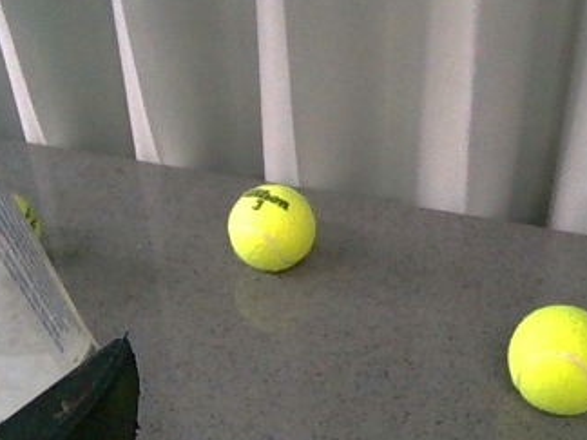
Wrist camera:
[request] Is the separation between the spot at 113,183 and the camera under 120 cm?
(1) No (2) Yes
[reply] 2
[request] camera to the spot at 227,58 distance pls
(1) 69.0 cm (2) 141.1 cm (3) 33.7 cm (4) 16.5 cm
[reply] 1
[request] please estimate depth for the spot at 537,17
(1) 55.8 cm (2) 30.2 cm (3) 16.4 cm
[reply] 1
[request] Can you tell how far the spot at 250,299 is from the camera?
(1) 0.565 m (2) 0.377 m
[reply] 1
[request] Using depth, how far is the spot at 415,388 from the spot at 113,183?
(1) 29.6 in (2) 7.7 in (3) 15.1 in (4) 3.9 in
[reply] 3
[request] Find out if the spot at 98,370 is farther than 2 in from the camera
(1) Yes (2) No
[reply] 1
